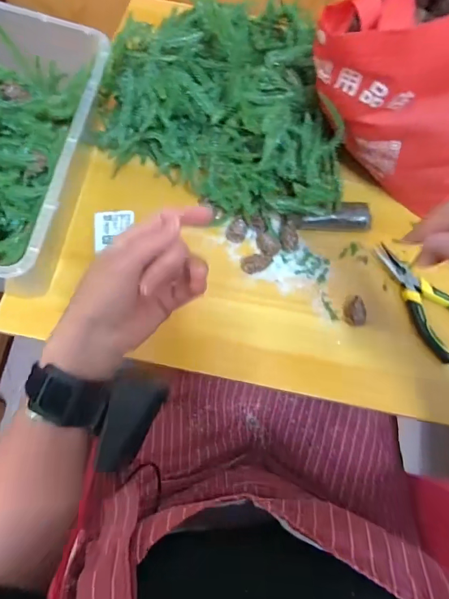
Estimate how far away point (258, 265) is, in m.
0.47
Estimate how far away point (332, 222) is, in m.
0.48
